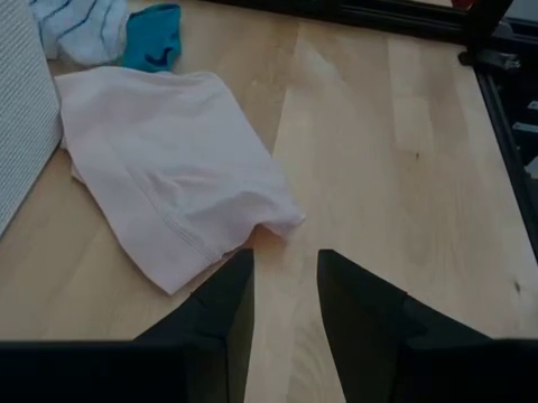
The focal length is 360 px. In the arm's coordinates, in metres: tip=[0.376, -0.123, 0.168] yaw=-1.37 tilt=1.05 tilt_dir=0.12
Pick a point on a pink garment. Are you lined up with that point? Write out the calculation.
Pink garment: pixel (178, 169)
Where the gripper would land if lowered vertically: (239, 395)
Offset right in the picture ≈ -0.061 m
Offset up in the picture ≈ 0.174 m
Picture right, in the arm's axes = (cos(yaw), sin(yaw)) = (cos(-1.37), sin(-1.37)) = (0.199, -0.980)
Picture up, in the arm's axes = (-sin(yaw), cos(yaw)) = (0.980, 0.199)
Move = offset right × picture right + offset up × picture up = -0.061 × (0.199, -0.980) + 0.174 × (0.980, 0.199) = (0.158, 0.094) m
New position = tip + move = (0.376, -0.123) + (0.158, 0.094) = (0.534, -0.029) m
Distance to move = √(0.158² + 0.094²) = 0.184 m
Lined up (within 0.02 m)? 0.184 ≥ 0.02, so no
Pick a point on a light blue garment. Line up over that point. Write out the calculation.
Light blue garment: pixel (154, 46)
Where the gripper would land if lowered vertically: (239, 395)
Offset right in the picture ≈ -0.117 m
Offset up in the picture ≈ 0.377 m
Picture right, in the arm's axes = (cos(yaw), sin(yaw)) = (cos(-1.37), sin(-1.37)) = (0.199, -0.980)
Picture up, in the arm's axes = (-sin(yaw), cos(yaw)) = (0.980, 0.199)
Move = offset right × picture right + offset up × picture up = -0.117 × (0.199, -0.980) + 0.377 × (0.980, 0.199) = (0.346, 0.190) m
New position = tip + move = (0.376, -0.123) + (0.346, 0.190) = (0.722, 0.067) m
Distance to move = √(0.346² + 0.190²) = 0.395 m
Lined up to begin with (within 0.02 m)? 0.395 ≥ 0.02, so no
